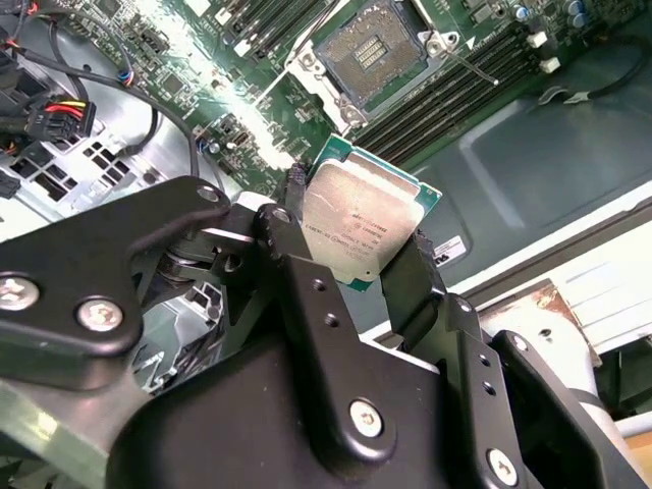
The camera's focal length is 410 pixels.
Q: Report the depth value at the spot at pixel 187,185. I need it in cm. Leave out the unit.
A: 10.5
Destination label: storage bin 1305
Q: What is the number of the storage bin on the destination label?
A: The storage bin number is 1305.
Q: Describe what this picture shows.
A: A black robotic gripper holds a computer processor above an open computer case with a green circuit board and an empty processor socket.
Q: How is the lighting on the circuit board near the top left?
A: Very bright, with strong glare
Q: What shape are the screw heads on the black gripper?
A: Round
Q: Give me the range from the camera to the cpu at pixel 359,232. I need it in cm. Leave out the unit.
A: 14.9
